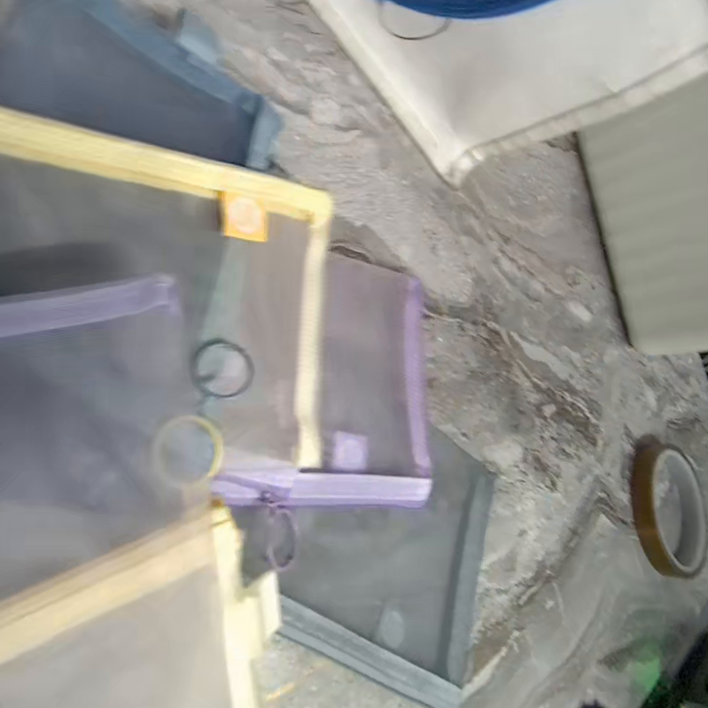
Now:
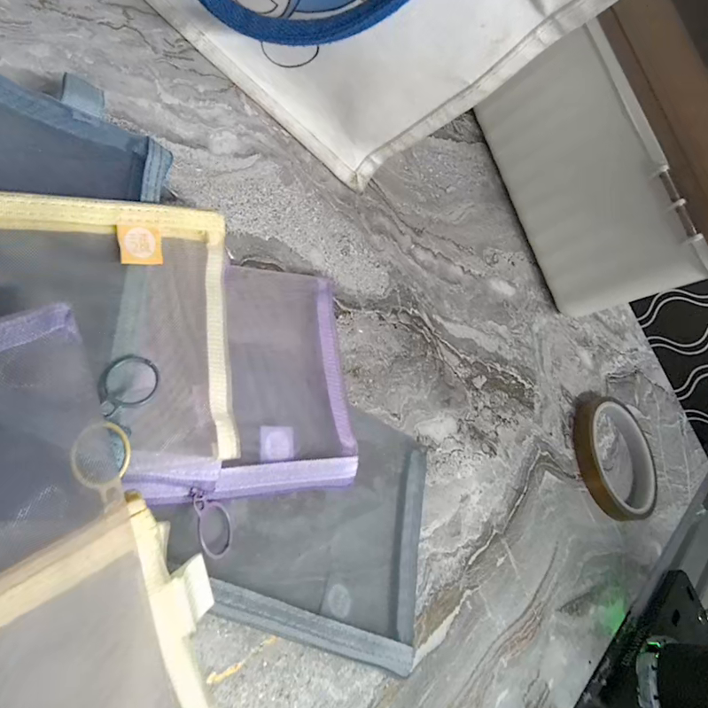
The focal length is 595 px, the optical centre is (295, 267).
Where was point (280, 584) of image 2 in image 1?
[337, 604]
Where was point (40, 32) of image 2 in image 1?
out of view
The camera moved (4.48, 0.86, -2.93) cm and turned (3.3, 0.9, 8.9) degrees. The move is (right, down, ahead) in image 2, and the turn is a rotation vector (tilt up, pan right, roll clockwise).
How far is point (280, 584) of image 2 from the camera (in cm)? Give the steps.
Same point in image 1: (337, 604)
Lens distortion: small, but non-square pixels can throw off triangulation
Depth ≈ 28.3 cm
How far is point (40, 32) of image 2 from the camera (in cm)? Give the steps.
Same point in image 1: out of view, so can't triangulate
Depth ≈ 29.9 cm
